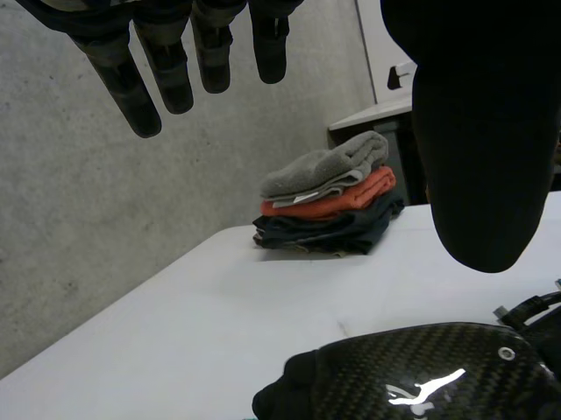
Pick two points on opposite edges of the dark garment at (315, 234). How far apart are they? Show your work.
Actual size ≈ 23.8 cm
Edges: (260, 245), (389, 220)
Size in pixels = √((389 − 260)² + (245 − 220)²) = 131 px
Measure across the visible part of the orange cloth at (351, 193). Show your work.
Actual size ≈ 22.5 cm
Edges: (278, 216), (395, 181)
Size in pixels = √((395 − 278)² + (216 − 181)²) = 122 px
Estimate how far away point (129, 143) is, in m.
0.768
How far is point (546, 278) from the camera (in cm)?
39.0
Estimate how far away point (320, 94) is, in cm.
175.1
